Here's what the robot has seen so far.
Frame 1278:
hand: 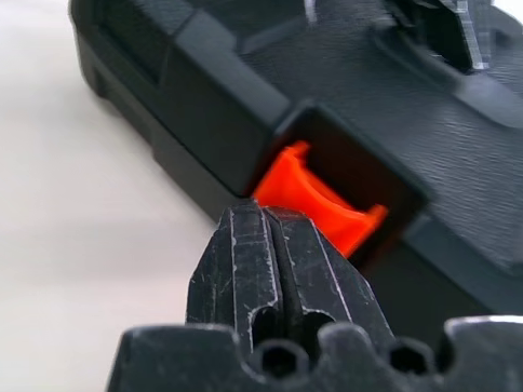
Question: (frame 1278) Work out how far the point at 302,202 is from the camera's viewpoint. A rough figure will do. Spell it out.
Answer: Ten centimetres

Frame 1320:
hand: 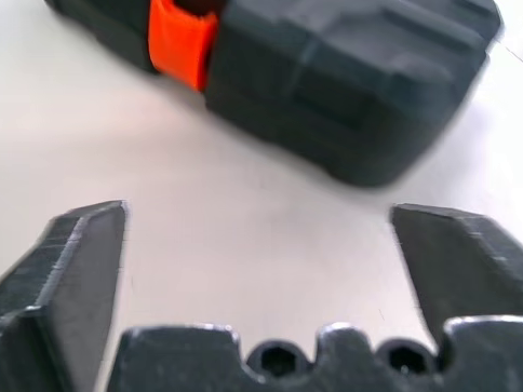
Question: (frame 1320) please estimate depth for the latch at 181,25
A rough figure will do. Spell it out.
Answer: Nineteen centimetres

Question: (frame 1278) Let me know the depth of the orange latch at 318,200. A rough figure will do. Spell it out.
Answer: Ten centimetres

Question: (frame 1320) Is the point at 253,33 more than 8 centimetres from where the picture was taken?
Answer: Yes

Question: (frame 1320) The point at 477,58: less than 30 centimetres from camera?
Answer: Yes

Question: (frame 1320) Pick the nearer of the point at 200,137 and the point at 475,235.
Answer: The point at 475,235

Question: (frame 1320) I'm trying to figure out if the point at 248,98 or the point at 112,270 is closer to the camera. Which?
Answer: The point at 112,270

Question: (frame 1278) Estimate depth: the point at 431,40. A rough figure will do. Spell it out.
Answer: Fourteen centimetres

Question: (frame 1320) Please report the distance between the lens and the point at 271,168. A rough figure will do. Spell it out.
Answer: Twenty centimetres

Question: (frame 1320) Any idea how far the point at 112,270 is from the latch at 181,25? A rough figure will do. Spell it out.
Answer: Fourteen centimetres

